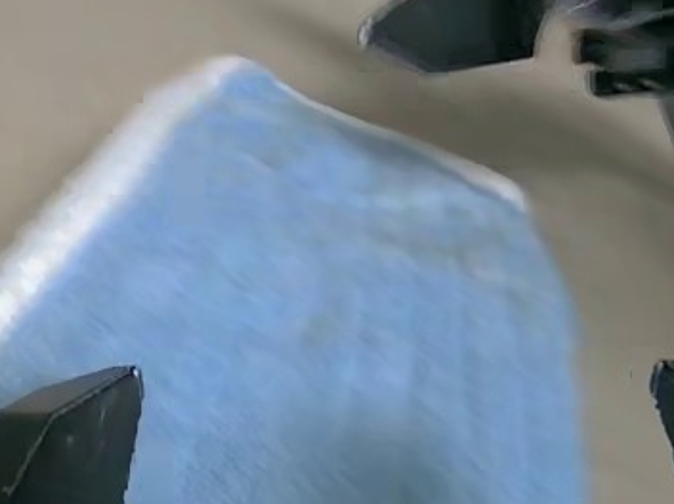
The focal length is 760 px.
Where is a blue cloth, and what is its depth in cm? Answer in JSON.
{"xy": [337, 302], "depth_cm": 19.8}
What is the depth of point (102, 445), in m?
0.088
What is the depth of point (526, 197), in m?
0.295
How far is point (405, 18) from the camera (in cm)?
23.1
